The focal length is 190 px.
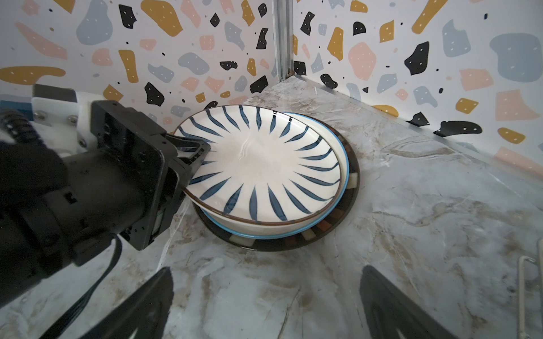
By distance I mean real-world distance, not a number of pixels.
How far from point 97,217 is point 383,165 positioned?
0.312 meters

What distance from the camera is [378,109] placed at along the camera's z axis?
1.253 feet

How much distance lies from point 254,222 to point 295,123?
0.553 ft

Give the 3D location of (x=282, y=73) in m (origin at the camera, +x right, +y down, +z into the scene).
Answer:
(0.040, -0.241, 0.515)

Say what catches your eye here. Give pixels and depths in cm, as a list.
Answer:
- walls [206, 58]: 40.2 cm

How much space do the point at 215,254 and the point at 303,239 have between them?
0.103 m

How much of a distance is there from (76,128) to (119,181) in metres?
0.062

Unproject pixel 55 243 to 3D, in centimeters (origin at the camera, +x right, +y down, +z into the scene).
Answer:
(-10.8, 3.6, 9.6)

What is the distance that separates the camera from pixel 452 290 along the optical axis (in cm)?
17.3

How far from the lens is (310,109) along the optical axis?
377 millimetres

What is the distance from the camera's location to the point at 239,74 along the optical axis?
1.520 feet

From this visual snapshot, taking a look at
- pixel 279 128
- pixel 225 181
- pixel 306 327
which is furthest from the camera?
pixel 279 128

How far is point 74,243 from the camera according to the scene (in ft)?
0.339

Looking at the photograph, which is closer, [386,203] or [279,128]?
[386,203]

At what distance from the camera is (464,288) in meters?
0.174

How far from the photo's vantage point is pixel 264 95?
0.432m

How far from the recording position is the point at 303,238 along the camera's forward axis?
19.2cm

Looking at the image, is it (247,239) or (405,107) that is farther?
(405,107)
